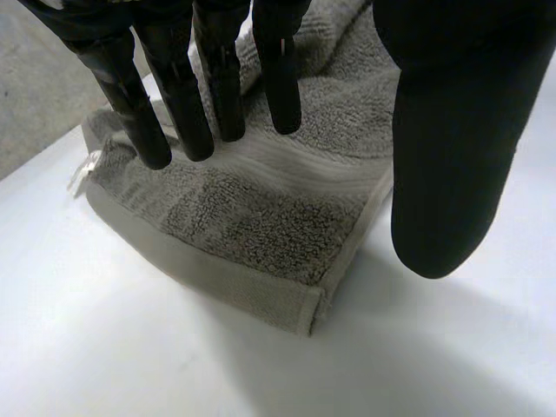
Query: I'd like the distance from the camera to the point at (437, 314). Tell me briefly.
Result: The distance from the camera to the point at (437, 314) is 161 mm.
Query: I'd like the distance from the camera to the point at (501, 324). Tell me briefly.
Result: The distance from the camera to the point at (501, 324) is 150 mm.
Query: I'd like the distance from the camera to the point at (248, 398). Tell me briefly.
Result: The distance from the camera to the point at (248, 398) is 162 mm.
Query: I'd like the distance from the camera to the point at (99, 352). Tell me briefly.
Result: The distance from the camera to the point at (99, 352) is 215 mm.
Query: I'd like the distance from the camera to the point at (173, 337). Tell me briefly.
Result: The distance from the camera to the point at (173, 337) is 202 mm.
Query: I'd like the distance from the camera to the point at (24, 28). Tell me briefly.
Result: The distance from the camera to the point at (24, 28) is 552 mm.
